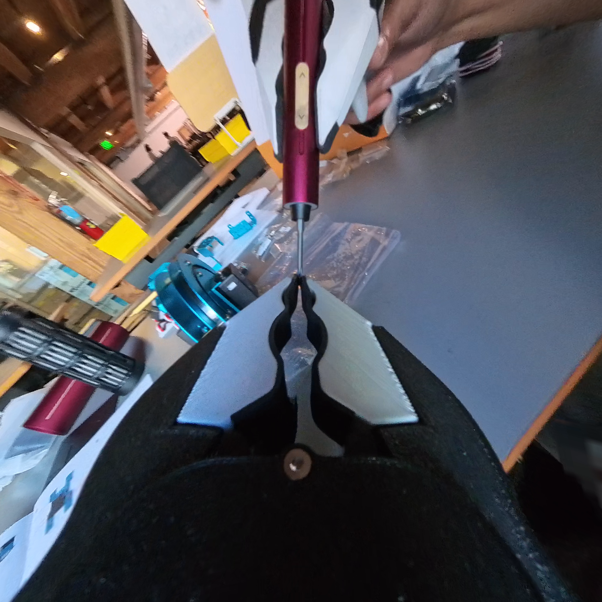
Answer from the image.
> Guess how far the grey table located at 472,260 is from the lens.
Roughly 19.7 cm.
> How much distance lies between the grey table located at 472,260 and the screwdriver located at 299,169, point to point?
Roughly 15.4 cm.
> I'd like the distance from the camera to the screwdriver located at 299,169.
Roughly 13.1 cm.
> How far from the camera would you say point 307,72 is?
Roughly 12.7 cm.
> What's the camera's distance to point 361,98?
Roughly 15.8 cm.
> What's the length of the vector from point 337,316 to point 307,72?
Roughly 12.4 cm.
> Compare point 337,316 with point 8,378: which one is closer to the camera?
Point 337,316.
